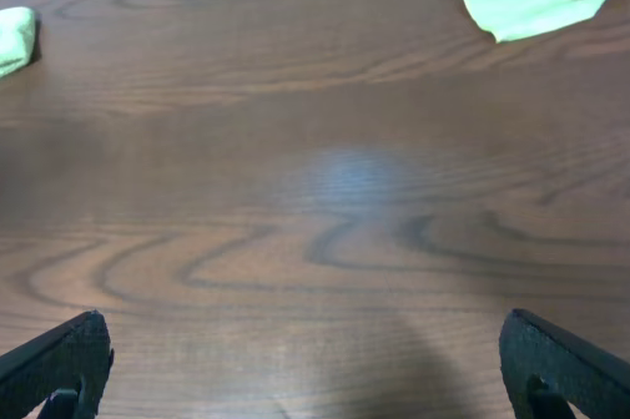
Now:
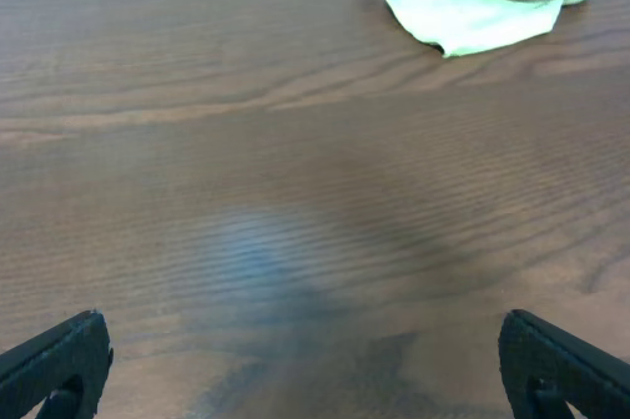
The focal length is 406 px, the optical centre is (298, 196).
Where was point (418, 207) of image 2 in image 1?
[451, 150]
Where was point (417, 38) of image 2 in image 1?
[479, 26]
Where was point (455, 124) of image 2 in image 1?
[491, 95]
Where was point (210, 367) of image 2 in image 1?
[327, 221]
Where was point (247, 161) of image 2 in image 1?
[351, 117]
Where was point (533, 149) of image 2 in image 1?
[541, 115]
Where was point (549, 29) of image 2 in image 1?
[591, 16]
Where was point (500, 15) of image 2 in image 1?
[552, 5]
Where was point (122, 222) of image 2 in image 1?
[282, 149]
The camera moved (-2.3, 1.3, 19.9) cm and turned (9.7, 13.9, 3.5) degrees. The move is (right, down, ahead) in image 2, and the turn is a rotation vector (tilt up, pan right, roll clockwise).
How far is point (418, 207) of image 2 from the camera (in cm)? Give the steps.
Same point in image 1: (451, 150)
Lens distortion: small
Without the rotation = (451, 150) rotated by (-9.7, -13.9, -3.5) degrees = (345, 214)
Disparity in x = 345 − 418 = -73 px
Pixels from centre = 345 − 298 = 47 px
Depth = (focal length × move right − pixels from centre × move ahead) / disparity = (406 × (-2.3) − 47 × 19.9) / (-73) = (-933.8 − 935.3) / (-73) = -1869.1 / (-73) = 25.6 cm
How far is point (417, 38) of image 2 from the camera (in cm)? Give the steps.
Same point in image 1: (479, 26)
Lens distortion: small
Without the rotation = (479, 26) rotated by (-9.7, -13.9, -3.5) degrees = (357, 104)
Disparity in y = 104 − 38 = 66 px
Pixels from centre = 104 − 196 = -92 px
Depth = (focal length × move down − pixels from centre × move ahead) / disparity = (406 × 1.3 − (-92) × 19.9) / 66 = (527.8 − (-1830.8)) / 66 = 2358.6 / 66 = 35.7 cm
